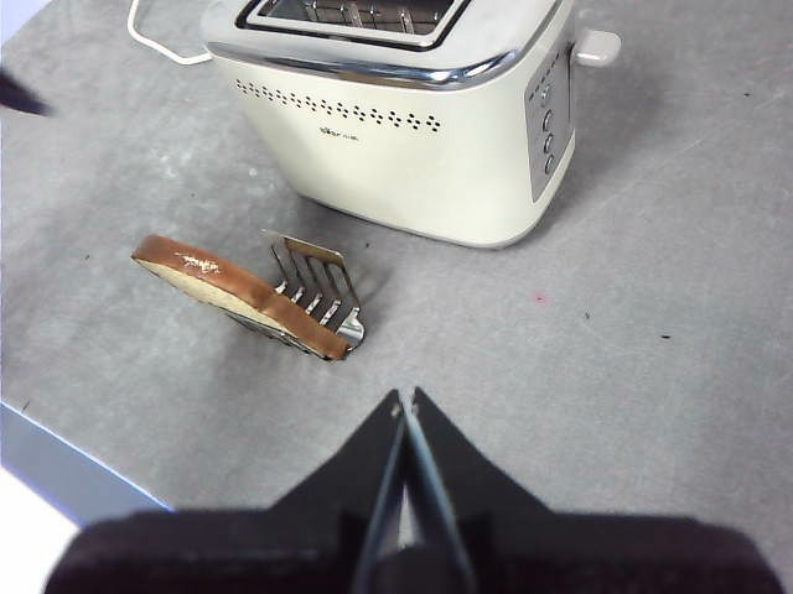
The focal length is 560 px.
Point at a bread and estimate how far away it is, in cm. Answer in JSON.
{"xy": [224, 288], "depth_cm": 33.1}
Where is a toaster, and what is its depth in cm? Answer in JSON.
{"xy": [409, 137], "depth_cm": 36.5}
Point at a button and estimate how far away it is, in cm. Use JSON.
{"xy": [548, 120], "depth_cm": 37.8}
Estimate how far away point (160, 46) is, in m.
0.767
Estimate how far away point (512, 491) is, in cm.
8.5
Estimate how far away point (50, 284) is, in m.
0.580
